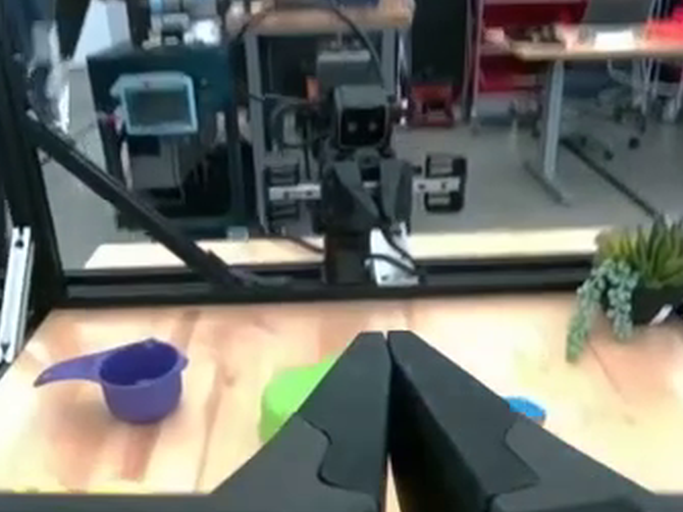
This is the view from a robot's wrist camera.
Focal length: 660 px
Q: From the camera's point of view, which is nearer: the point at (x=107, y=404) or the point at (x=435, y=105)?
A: The point at (x=107, y=404)
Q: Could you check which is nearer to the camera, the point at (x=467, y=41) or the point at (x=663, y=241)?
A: The point at (x=663, y=241)
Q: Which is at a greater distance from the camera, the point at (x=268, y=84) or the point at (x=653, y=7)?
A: The point at (x=653, y=7)
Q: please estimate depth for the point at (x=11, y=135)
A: 0.68 m
